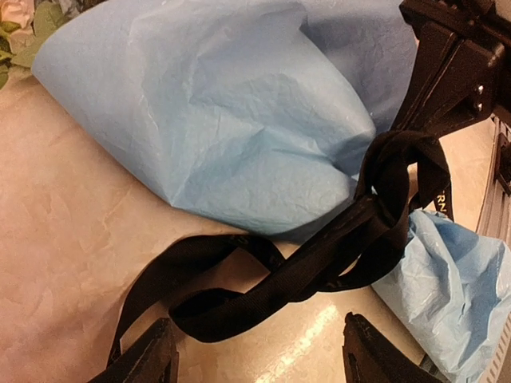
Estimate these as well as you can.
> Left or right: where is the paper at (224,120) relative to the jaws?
left
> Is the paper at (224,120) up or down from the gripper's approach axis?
up
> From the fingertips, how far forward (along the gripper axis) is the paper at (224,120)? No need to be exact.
10 cm
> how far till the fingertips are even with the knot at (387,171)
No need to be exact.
6 cm
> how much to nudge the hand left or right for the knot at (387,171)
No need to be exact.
right by 7 cm
